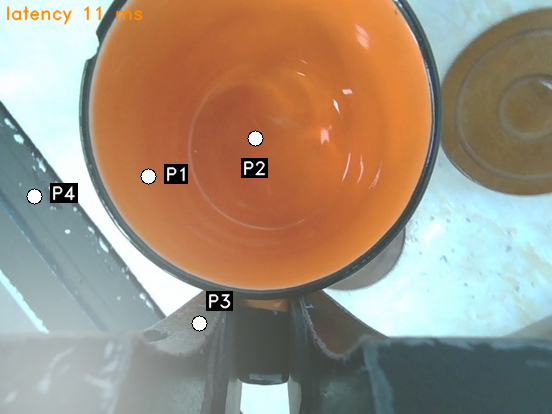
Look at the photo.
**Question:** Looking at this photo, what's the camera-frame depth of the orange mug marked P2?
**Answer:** Measured from the camera, the orange mug marked P2 is 0.153 m away.

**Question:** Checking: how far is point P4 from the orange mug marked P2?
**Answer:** In the real scene, point P4 and the orange mug marked P2 are separated by 0.292 m, point to point.

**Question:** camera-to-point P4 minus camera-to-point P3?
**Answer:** Seen from the camera, point P4 lies further off than point P3 by about 0.266 m.

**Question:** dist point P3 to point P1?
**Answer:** The distance separating point P3 and point P1 is roughly 0.054 m.

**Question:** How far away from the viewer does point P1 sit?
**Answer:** From the lens, point P1 is about 0.115 m away.

